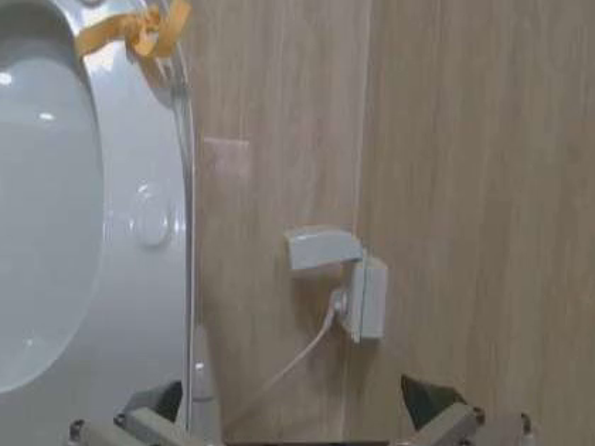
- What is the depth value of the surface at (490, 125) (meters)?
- Its depth is about 0.545 m.
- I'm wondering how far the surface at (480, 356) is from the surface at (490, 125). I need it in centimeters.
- Roughly 20.1 cm in a straight line.
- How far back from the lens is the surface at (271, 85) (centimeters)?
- The camera is 79.1 cm from the surface at (271, 85).
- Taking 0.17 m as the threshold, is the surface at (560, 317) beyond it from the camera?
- yep
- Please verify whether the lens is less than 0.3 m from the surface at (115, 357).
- nope
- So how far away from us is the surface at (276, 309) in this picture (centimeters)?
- About 78.3 cm.
